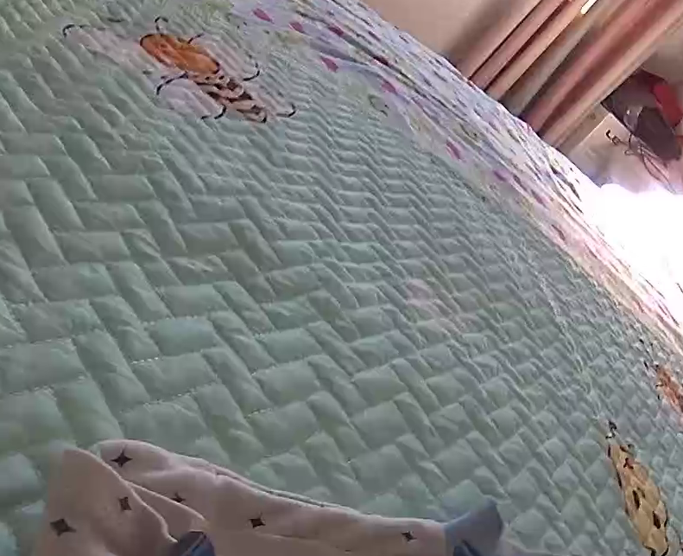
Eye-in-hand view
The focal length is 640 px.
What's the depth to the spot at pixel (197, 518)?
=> 15.8 centimetres
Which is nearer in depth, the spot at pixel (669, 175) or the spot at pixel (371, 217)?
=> the spot at pixel (371, 217)
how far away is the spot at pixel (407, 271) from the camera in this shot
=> 38.5 centimetres
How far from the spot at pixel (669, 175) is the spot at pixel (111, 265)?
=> 225.7 centimetres
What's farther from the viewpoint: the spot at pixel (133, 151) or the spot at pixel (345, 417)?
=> the spot at pixel (133, 151)
